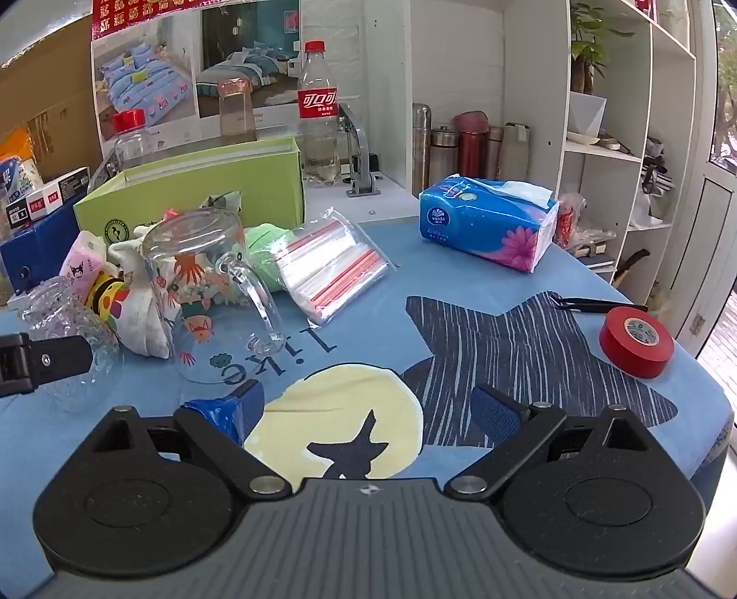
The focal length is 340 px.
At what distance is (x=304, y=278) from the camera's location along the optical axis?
266 millimetres

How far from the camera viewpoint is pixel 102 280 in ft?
0.753

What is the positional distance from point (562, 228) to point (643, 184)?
0.316m

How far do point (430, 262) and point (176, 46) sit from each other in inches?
22.65

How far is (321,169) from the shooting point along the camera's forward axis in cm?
51.2

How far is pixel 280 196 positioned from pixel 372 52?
37.1cm

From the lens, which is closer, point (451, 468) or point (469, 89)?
point (451, 468)

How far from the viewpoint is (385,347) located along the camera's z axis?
0.784ft

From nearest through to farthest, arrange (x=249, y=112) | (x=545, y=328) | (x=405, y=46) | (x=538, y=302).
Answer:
(x=545, y=328) → (x=538, y=302) → (x=405, y=46) → (x=249, y=112)

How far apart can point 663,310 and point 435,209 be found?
124.3cm

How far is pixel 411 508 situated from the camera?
50 millimetres

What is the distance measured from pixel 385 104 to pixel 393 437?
51.1 centimetres

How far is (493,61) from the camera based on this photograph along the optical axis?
1.919 feet

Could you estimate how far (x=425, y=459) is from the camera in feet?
0.544

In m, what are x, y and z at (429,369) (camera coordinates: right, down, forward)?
(0.038, 0.044, 0.220)

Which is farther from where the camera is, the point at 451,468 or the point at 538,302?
the point at 538,302

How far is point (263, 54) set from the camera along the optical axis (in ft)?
1.549

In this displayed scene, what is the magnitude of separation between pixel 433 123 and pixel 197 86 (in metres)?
0.473

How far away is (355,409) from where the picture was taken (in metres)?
0.195

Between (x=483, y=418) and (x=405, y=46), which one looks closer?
(x=483, y=418)

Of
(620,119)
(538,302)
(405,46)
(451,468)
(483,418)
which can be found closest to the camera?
(483,418)

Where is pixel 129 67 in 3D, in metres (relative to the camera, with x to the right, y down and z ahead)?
(-0.430, -0.416, 0.384)

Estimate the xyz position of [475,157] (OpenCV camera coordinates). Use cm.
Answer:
(22.1, -30.7, 66.1)
